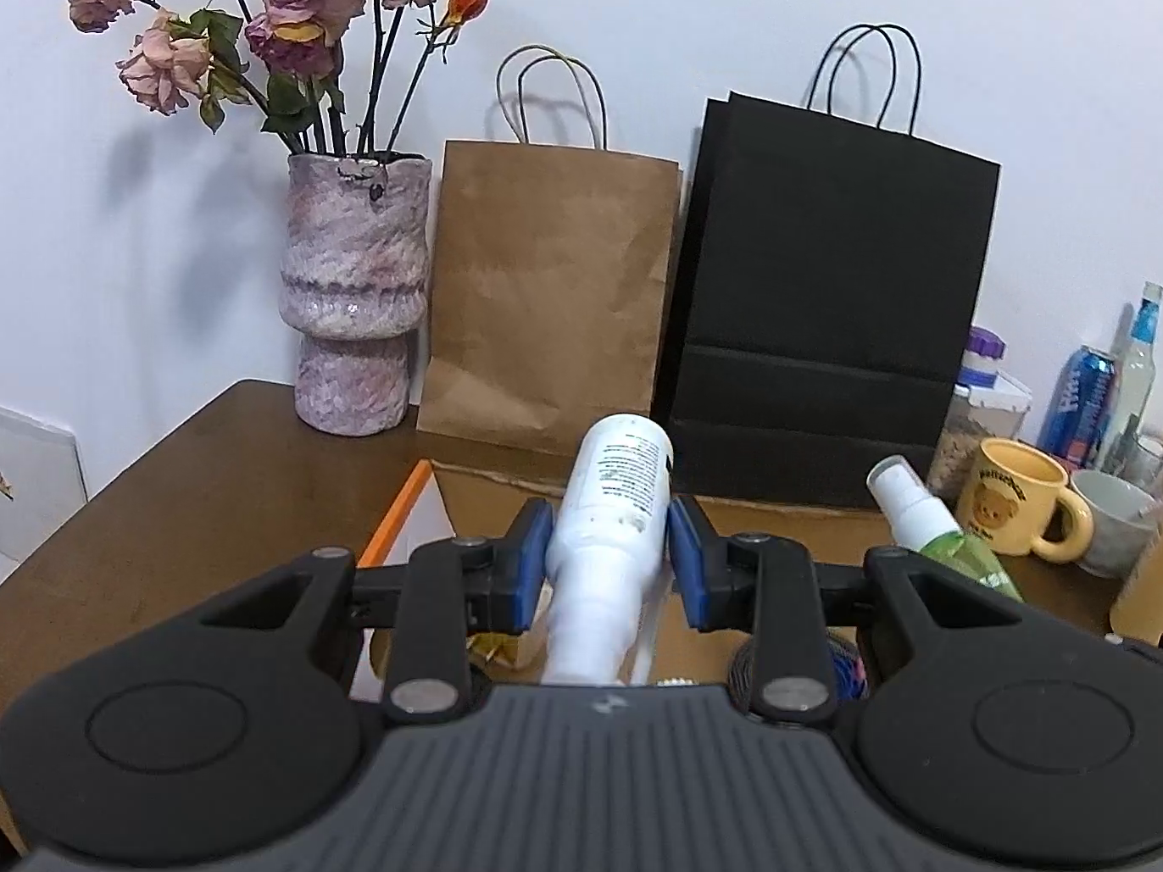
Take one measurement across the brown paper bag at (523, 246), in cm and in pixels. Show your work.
Actual span ≈ 20.5 cm
Opposite edges: (436, 234), (667, 267)
Span in pixels = √((667 - 436)² + (267 - 234)²) = 233 px
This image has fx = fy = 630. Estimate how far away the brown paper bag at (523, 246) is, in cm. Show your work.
Depth = focal length × actual span / span in pixels = 630 × 20.5 / 233 = 55.4 cm
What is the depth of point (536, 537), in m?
0.119
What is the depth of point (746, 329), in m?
0.495
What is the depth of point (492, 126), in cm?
55.0
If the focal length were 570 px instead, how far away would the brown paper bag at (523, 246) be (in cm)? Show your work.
Depth = focal length × actual span / span in pixels = 570 × 20.5 / 233 = 50.2 cm
